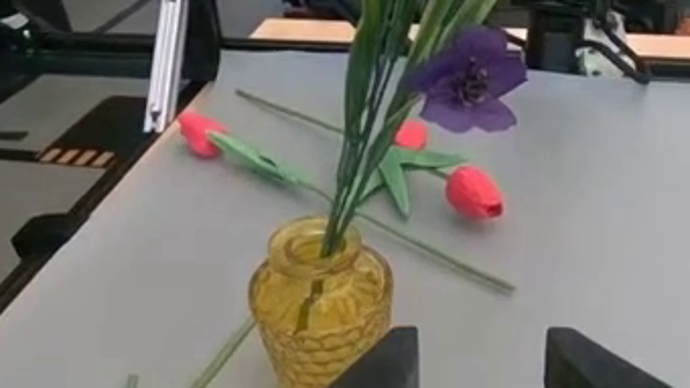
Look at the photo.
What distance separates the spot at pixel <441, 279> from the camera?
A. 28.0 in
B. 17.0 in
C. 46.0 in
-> B
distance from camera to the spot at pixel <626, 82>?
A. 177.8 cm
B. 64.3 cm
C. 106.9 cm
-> B
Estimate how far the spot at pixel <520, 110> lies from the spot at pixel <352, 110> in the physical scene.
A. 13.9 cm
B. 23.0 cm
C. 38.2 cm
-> C
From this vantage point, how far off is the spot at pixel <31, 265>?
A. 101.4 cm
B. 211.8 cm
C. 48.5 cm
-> C
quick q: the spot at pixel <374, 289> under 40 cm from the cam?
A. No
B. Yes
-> B
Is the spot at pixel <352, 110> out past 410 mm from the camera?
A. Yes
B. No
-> B
